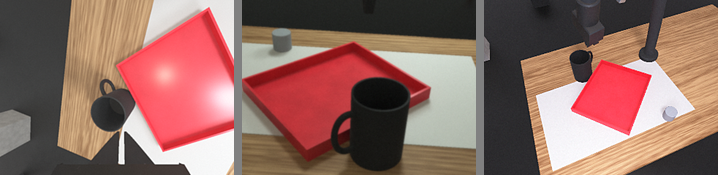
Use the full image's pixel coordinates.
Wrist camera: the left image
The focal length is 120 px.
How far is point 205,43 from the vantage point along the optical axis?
287mm

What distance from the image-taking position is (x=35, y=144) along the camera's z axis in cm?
163.4

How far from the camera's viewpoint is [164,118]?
0.34 m

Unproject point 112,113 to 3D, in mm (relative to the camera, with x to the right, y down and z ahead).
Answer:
(-14, 79, 364)

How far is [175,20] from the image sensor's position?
0.998 feet

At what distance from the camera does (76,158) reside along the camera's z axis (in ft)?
4.77

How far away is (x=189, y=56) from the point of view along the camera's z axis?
0.30 metres

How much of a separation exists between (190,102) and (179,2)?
0.24 m

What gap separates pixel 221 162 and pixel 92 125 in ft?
1.30

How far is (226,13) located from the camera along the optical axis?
0.27 meters

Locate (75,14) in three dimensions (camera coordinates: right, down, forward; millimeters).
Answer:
(-119, -207, 388)

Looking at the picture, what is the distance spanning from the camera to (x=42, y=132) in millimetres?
1565

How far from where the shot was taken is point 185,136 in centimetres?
32.5

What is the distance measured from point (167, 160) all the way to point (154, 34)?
36.4cm

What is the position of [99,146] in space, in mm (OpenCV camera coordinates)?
(-62, 211, 427)
